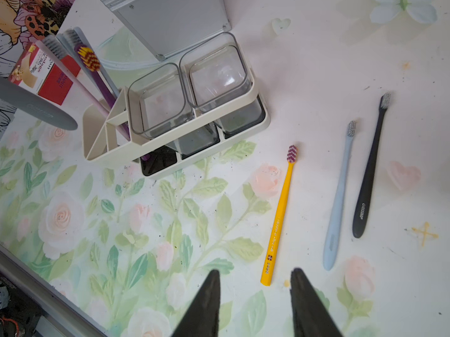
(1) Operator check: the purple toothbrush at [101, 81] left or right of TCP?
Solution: Left.
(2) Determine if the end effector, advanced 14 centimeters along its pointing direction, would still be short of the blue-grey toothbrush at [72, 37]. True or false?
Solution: True.
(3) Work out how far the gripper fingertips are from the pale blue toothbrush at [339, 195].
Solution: 21.6 centimeters.
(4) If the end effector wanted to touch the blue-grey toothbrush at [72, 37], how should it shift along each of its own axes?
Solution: Left: 18.7 centimeters; up: 9.4 centimeters; forward: 17.8 centimeters.
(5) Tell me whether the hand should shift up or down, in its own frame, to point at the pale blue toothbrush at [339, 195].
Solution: Down.
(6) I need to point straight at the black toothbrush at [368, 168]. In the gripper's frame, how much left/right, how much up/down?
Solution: Right: 14.7 centimeters; down: 5.0 centimeters.
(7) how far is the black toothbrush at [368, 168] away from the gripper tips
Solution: 23.9 centimeters.
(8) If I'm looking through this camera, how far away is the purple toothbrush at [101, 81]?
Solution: 25.1 centimeters.
